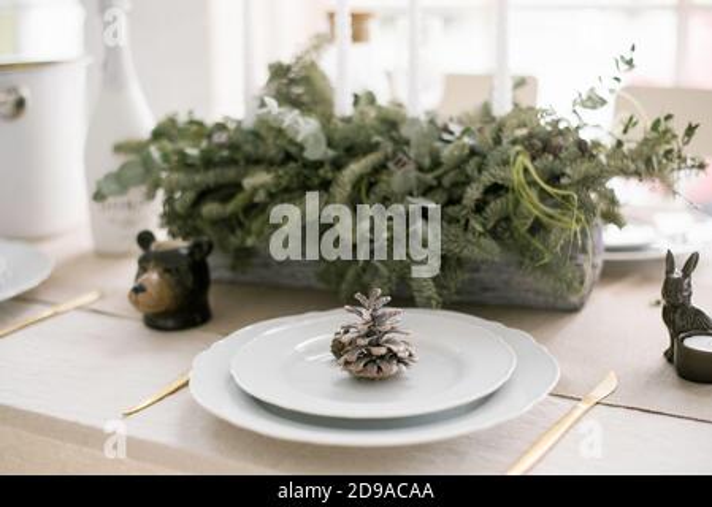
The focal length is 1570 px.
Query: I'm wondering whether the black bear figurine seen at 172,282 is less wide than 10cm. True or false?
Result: True
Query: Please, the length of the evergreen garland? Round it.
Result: 54cm
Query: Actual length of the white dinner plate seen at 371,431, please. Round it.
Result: 27cm
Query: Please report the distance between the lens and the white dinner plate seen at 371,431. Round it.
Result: 114cm
